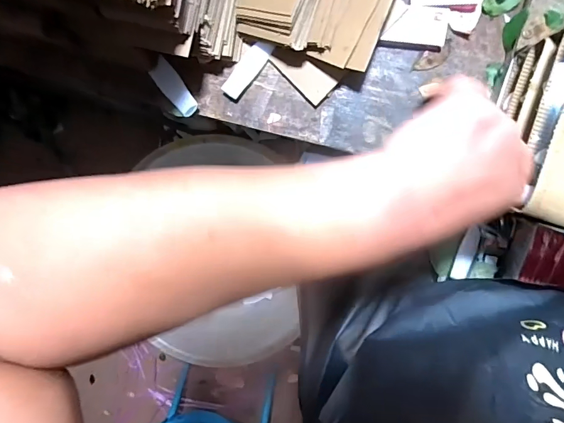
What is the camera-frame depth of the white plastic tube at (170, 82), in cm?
45.4
